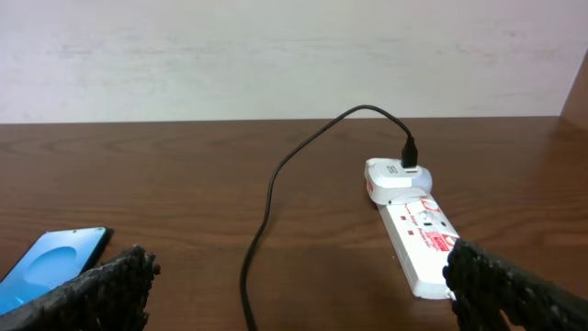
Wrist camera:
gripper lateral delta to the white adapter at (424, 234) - right by 132 mm
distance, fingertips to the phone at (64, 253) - 324 mm
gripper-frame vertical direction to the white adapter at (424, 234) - down
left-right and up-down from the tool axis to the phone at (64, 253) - left by 238 mm, down by 142 mm
